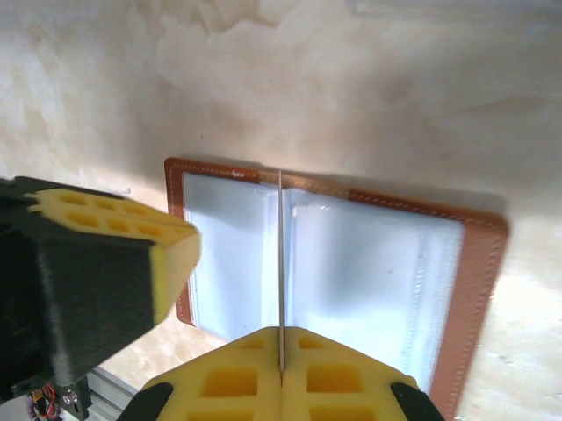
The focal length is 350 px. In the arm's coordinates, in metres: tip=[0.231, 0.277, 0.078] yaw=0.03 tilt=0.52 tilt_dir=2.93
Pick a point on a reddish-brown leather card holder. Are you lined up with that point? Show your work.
Reddish-brown leather card holder: at (378, 272)
Going straight down, the gripper lands at: (352, 260)
Offset right in the picture ≈ 0.010 m
Offset up in the picture ≈ -0.003 m
Picture right, in the arm's axes = (cos(yaw), sin(yaw)) = (cos(0.03), sin(0.03)) = (1.000, 0.030)
Picture up, in the arm's axes = (-sin(yaw), cos(yaw)) = (-0.030, 1.000)
Move = offset right · picture right + offset up · picture up = 0.010 · (1.000, 0.030) + (-0.003) · (-0.030, 1.000) = (0.010, -0.003) m
Goal = tip + move = (0.231, 0.277) + (0.010, -0.003) = (0.241, 0.274) m
Distance to move = √(0.010² + (-0.003)²) = 0.010 m
Lined up (within 0.02 m)? 0.010 < 0.02, so yes
